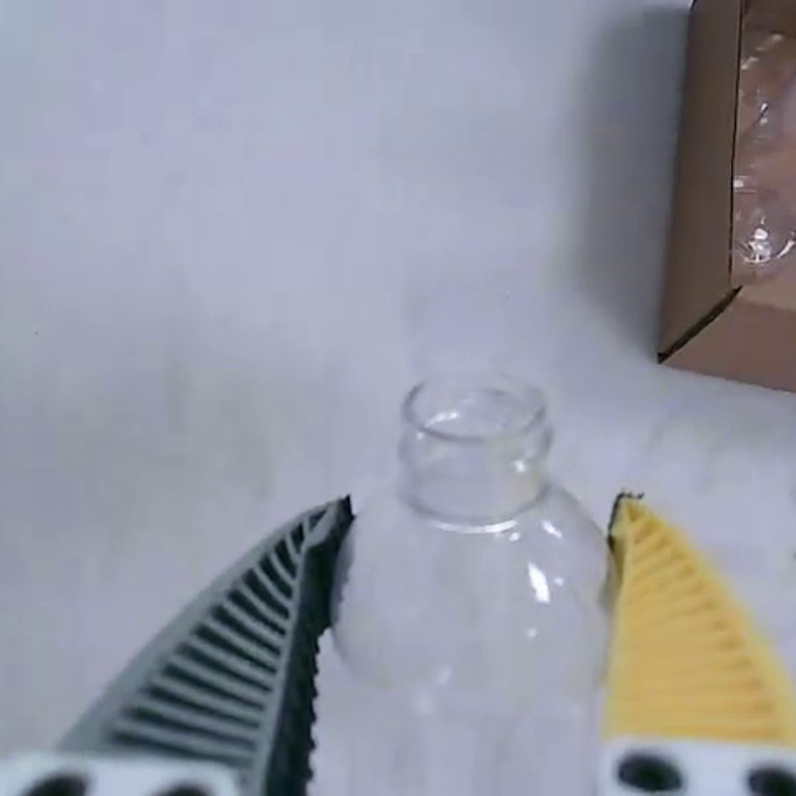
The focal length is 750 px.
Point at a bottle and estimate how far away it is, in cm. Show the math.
Pixel: (471, 596)
Edges: (337, 586), (606, 586)
Apparent span = 606 - 337 = 269 px
Physical span ~ 4.0 cm
Depth = focal length * physical span / apparent span = 750 * 4.0 / 269 = 11.2 cm
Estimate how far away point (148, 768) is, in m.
0.07
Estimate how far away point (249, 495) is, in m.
0.22
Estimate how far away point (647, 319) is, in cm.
25.0
